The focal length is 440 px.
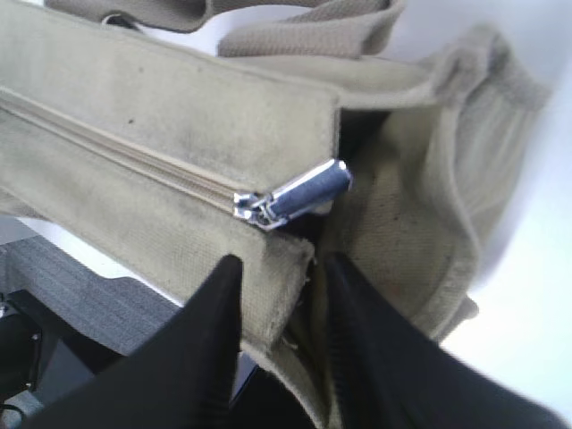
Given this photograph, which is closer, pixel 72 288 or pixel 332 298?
pixel 332 298

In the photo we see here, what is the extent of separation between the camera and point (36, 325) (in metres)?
0.524

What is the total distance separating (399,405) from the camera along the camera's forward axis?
0.059 metres

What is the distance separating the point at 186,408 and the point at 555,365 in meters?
0.282

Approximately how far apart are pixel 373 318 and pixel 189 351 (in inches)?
1.38

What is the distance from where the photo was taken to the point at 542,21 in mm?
238

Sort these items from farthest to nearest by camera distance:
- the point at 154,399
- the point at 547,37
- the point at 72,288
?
1. the point at 72,288
2. the point at 547,37
3. the point at 154,399

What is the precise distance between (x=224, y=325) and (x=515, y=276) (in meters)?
0.234

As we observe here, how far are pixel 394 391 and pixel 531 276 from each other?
243 millimetres

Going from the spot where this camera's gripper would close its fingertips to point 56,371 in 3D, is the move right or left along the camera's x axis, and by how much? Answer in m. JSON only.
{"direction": "left", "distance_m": 0.274}

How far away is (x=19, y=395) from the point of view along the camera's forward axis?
54.4 centimetres

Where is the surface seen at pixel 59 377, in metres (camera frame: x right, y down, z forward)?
(-0.271, 0.213, 0.525)

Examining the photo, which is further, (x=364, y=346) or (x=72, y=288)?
(x=72, y=288)

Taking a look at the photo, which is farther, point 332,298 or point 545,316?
point 545,316

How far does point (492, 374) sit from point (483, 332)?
28mm

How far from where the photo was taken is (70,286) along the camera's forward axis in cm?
181.3

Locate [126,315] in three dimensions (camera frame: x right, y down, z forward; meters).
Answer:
(-0.607, 0.439, 1.659)

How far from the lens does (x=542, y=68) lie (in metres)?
0.242

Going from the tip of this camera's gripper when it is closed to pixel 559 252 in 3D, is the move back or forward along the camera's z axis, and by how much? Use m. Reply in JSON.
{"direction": "forward", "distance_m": 0.135}

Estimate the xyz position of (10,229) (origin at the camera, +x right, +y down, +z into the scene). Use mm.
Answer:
(-533, 60, 849)

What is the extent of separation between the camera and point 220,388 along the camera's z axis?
0.295 feet

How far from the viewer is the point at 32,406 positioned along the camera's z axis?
0.552m

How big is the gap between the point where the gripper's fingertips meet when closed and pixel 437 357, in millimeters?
54

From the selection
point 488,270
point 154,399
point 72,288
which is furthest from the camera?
point 72,288

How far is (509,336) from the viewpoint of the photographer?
0.915ft

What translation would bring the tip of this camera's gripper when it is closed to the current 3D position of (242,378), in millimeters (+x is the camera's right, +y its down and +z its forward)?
(-41, 144, 294)

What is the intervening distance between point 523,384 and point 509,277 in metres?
0.071
